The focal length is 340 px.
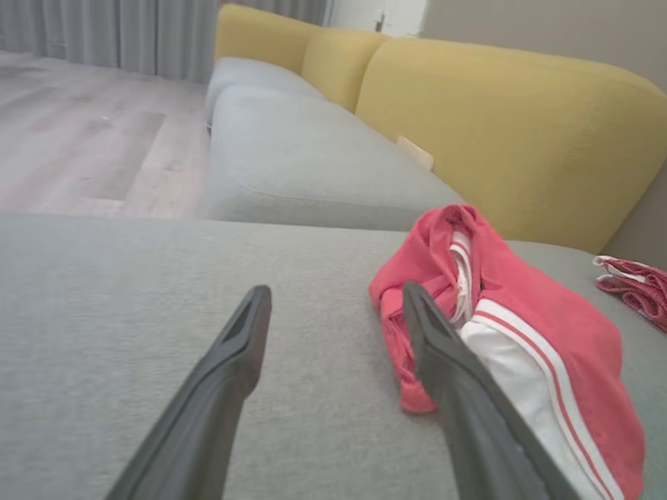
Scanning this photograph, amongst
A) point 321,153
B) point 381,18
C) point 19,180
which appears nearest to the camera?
point 321,153

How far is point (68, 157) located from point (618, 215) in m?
1.77

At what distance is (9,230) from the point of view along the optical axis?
289mm

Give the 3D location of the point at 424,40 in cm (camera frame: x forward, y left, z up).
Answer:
(123.9, -32.7, 75.8)

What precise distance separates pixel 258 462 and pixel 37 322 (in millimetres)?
167

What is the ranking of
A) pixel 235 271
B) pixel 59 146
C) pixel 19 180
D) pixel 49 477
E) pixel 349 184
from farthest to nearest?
pixel 59 146 → pixel 19 180 → pixel 349 184 → pixel 235 271 → pixel 49 477

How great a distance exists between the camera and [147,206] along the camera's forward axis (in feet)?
3.63

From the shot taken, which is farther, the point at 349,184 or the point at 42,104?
the point at 42,104

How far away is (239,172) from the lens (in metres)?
0.62

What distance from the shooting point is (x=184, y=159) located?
1532 mm

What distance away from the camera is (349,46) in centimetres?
168.2

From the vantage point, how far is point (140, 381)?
189 mm

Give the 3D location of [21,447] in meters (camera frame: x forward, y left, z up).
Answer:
(0.148, 0.147, -0.093)

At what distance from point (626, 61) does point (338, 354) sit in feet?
3.49

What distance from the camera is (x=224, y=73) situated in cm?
173.8

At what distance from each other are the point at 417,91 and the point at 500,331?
110.2 cm

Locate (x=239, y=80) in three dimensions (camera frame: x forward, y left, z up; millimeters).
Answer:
(1548, 425, 763)

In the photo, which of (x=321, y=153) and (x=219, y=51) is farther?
(x=219, y=51)

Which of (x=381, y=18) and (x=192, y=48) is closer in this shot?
(x=381, y=18)

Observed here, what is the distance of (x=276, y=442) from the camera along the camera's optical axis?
0.18 meters

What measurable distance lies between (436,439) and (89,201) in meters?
1.22

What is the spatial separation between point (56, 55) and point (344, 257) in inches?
151.71

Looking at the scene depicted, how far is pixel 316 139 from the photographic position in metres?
0.83
